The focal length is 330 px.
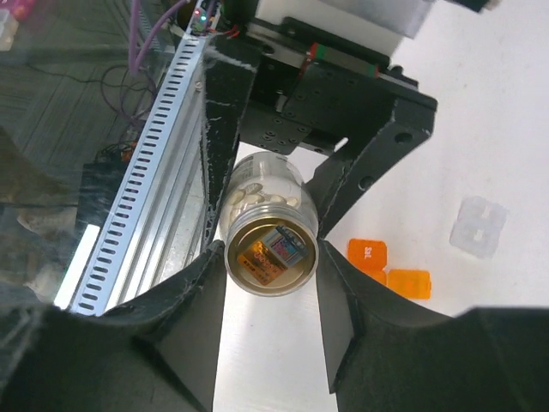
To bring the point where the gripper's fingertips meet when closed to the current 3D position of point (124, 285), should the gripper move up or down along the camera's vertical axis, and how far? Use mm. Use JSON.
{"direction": "down", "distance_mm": 69}

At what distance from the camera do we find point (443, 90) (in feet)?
1.427

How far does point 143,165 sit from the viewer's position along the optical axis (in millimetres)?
420

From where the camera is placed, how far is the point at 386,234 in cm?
37.5

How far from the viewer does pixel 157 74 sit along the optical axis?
470 millimetres

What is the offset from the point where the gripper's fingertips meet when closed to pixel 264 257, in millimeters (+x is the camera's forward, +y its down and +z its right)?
(-7, 3, -3)

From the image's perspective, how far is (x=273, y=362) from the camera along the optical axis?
33.8 cm

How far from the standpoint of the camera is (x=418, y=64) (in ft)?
1.477

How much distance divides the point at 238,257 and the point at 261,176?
60 millimetres

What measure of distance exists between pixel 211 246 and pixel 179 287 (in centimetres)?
5.1

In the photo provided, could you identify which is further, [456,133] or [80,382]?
[456,133]

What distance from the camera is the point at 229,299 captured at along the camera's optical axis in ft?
0.273

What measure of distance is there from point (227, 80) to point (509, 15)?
21.16 inches

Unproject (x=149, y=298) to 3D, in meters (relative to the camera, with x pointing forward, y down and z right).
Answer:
(0.083, 0.022, -0.031)

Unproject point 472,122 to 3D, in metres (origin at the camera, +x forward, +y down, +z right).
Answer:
(0.418, -0.109, 0.248)

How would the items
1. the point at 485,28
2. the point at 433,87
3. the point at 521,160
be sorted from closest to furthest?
1. the point at 521,160
2. the point at 433,87
3. the point at 485,28

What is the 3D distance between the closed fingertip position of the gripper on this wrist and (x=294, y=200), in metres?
0.024

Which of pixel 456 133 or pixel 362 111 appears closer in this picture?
pixel 362 111

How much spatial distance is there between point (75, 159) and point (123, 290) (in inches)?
7.39

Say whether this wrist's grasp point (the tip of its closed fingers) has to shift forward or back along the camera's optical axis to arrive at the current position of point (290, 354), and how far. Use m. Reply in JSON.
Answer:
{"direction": "forward", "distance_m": 0.189}

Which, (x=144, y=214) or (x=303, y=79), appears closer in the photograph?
(x=303, y=79)

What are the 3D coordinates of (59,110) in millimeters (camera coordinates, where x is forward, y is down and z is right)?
(455, -135, -298)

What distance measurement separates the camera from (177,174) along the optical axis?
414 millimetres

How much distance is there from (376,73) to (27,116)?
502 millimetres

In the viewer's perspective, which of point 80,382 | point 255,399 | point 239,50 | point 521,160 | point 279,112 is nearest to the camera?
point 80,382

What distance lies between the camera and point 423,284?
12.67 inches

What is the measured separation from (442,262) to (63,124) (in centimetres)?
50.7
